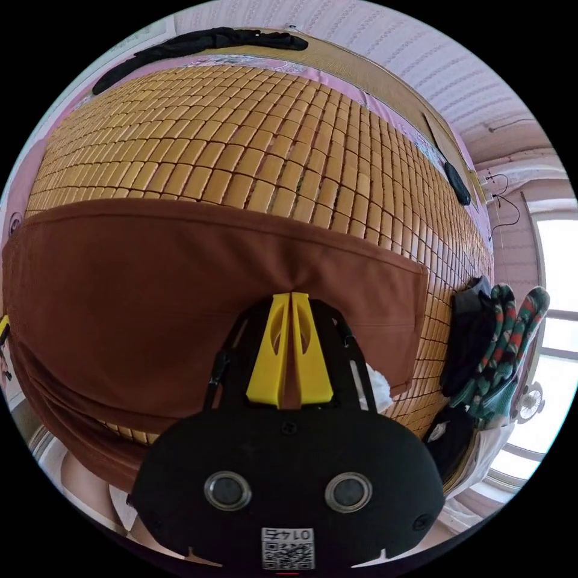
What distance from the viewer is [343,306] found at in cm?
17.5

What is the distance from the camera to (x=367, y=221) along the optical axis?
0.191m

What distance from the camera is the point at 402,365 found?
0.211 meters

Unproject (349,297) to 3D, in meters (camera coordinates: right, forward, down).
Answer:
(0.064, 0.176, 0.003)

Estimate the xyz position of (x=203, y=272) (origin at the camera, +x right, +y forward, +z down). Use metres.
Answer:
(-0.078, 0.138, -0.020)

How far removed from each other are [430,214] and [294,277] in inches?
12.17

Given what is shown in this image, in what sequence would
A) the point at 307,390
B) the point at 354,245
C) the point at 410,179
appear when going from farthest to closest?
1. the point at 410,179
2. the point at 354,245
3. the point at 307,390

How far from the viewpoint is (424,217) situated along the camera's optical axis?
0.745 feet

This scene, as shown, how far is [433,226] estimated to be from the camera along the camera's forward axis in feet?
0.775

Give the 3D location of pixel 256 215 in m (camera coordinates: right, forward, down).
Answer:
(-0.032, 0.146, -0.074)

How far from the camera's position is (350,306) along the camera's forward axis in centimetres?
17.7

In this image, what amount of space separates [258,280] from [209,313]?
5.5 cm

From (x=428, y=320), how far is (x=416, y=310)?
6.6cm

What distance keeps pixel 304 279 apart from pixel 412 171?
1.053ft

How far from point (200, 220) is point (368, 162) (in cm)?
25.1

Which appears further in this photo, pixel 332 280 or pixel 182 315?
pixel 332 280

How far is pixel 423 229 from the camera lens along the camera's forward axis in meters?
0.225

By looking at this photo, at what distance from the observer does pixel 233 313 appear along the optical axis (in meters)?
0.148

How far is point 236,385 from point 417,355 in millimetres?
312

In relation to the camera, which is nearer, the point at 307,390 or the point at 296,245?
the point at 307,390

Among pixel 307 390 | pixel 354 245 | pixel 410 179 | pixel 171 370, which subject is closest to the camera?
pixel 307 390

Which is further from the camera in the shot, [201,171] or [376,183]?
[376,183]

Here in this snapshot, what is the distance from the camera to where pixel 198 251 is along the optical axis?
0.446 ft
